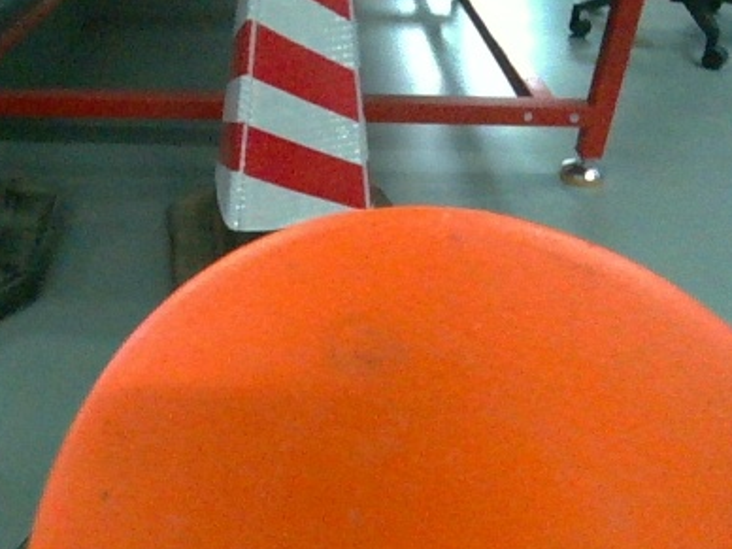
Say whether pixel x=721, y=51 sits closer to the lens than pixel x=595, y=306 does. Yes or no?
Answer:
no
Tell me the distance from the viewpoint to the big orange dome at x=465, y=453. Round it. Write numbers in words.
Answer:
seven centimetres
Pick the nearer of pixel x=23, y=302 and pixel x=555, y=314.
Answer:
pixel x=555, y=314
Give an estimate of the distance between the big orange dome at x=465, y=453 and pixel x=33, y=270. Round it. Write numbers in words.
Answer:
one hundred five centimetres
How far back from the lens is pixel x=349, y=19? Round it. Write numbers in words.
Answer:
ninety-four centimetres
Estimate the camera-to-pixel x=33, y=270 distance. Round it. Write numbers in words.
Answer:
one hundred one centimetres
